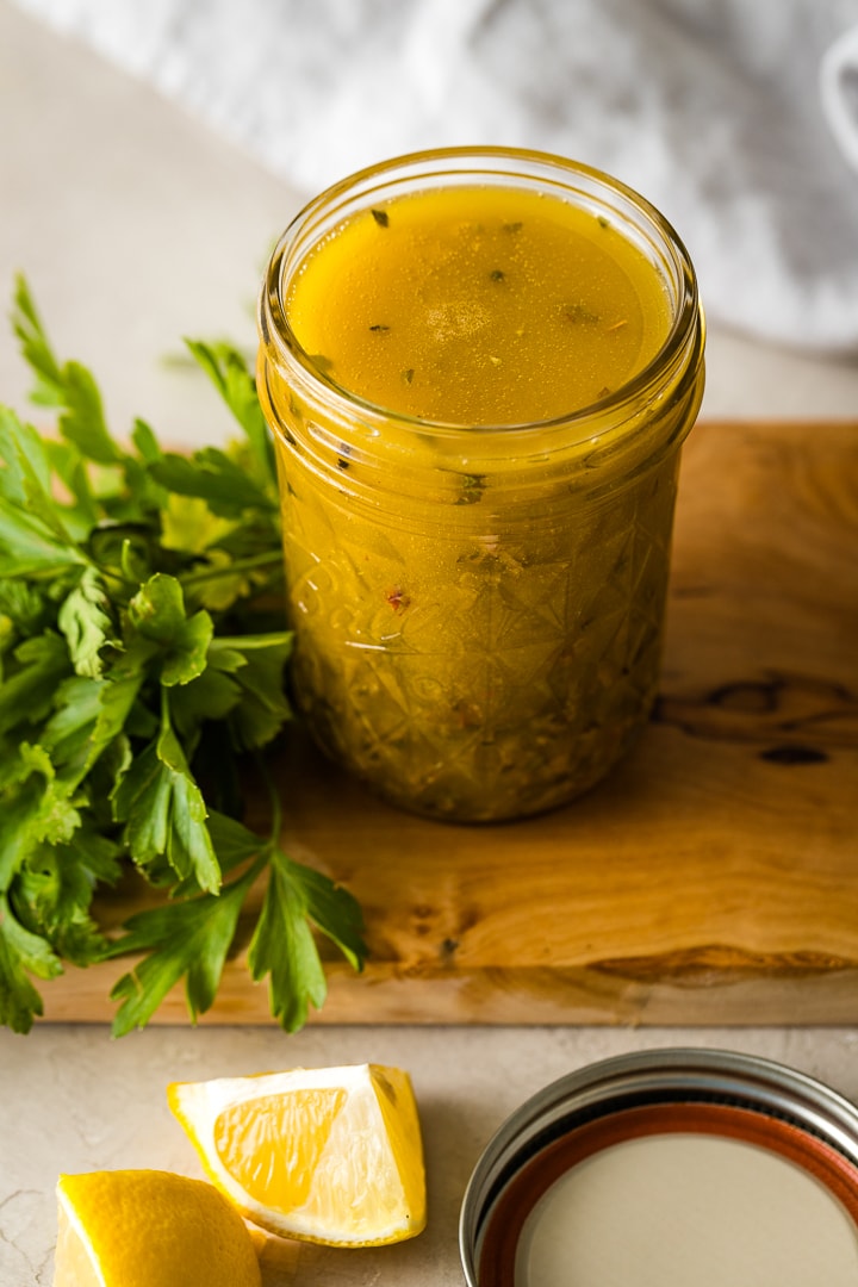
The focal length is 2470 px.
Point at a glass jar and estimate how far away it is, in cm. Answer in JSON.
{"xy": [479, 534], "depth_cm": 38.3}
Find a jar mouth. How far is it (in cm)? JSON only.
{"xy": [478, 174], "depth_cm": 41.6}
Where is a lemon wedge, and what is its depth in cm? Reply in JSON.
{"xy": [314, 1149], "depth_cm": 39.7}
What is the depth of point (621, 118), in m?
0.560
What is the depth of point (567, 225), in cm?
40.7
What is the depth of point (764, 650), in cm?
46.8
